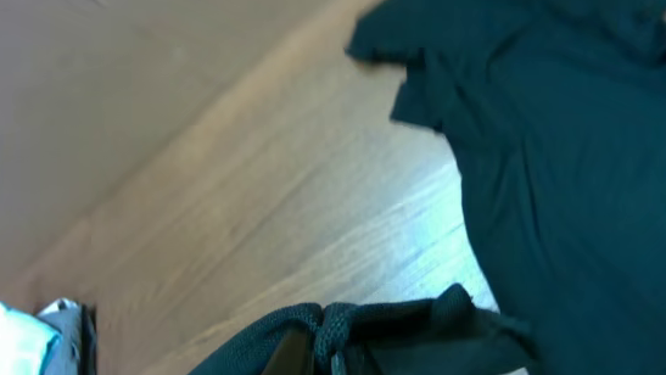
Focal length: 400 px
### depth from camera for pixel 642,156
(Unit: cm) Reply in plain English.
Roughly 42.5 cm from the viewpoint.

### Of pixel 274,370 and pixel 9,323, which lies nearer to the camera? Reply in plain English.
Pixel 274,370 is closest.

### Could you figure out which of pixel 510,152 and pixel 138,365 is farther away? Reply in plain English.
The more distant is pixel 138,365.

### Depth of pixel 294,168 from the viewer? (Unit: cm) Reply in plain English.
Depth: 63.2 cm.

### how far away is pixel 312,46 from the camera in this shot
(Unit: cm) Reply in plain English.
67.9 cm from the camera.

